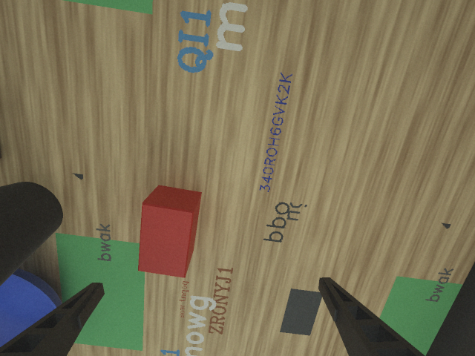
Prompt: how far do I still have to push forward to be even with the block
Report lengths in cm.
Response: approximately 9.4 centimeters

Prompt: how far is the bowl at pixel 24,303 off the gripper centerline, left or right, in cm?
Response: left 24.0 centimeters

Prompt: sideways move needed to align with the block, in cm?
Response: left 4.5 centimeters

Prompt: Could you work out the full three-part move from my fingertips to the spot at pixel 150,343, in cm?
Response: left 9.7 centimeters, down 21.3 centimeters, forward 14.7 centimeters

Prompt: Along the hand's own axes, what displacement gets it to the spot at pixel 451,172, in cm?
Response: right 22.7 centimeters, up 1.9 centimeters, forward 13.0 centimeters

Prompt: the spot at pixel 29,73 less than 20 centimeters from the end effector fingertips
Response: no

Prompt: would 30 centimeters of forward travel leave the gripper short of the bowl
Response: no

